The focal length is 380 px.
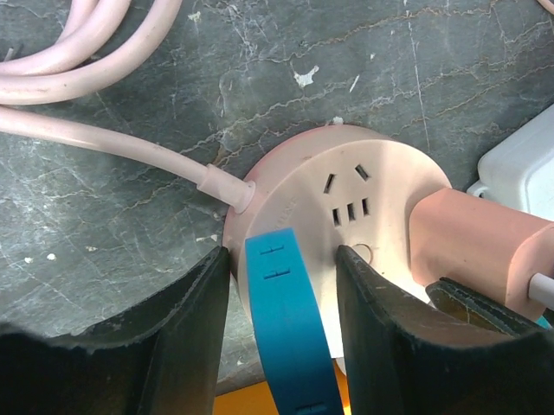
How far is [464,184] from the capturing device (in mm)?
201

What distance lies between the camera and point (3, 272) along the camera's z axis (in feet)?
0.45

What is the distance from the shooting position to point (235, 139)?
14.8cm

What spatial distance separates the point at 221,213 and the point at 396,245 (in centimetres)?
7.4

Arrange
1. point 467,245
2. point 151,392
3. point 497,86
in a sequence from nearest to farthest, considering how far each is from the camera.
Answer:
1. point 151,392
2. point 467,245
3. point 497,86

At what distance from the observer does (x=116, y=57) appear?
0.356ft

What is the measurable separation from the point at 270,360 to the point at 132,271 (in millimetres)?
84

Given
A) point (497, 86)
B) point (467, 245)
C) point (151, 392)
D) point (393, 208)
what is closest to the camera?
point (151, 392)

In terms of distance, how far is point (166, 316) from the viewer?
82mm

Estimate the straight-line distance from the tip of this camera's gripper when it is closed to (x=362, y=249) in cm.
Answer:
3.3

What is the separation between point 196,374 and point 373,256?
88 millimetres

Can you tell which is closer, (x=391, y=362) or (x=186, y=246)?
(x=391, y=362)

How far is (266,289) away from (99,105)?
0.275ft

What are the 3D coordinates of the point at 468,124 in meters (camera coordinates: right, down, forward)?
(0.097, -0.042, 0.187)

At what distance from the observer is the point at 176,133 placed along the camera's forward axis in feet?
0.46

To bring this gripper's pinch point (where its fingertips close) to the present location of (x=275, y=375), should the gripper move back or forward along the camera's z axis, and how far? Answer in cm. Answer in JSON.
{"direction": "back", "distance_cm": 5.7}

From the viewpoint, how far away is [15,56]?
0.11 m

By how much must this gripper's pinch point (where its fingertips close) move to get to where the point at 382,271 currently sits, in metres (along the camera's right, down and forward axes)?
(0.043, 0.008, 0.008)

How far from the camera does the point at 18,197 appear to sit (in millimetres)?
129

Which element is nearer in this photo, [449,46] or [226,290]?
[226,290]

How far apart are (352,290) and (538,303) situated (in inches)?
2.88

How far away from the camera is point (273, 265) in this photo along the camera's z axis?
110 mm

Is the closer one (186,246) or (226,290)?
(226,290)

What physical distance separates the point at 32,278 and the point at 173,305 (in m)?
0.09

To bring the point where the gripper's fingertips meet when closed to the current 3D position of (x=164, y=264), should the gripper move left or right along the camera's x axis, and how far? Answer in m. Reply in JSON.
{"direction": "left", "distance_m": 0.048}

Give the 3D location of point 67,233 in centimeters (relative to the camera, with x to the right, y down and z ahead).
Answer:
(-7.7, 0.9, 13.9)

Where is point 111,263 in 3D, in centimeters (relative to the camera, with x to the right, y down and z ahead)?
(-6.5, 2.2, 14.9)
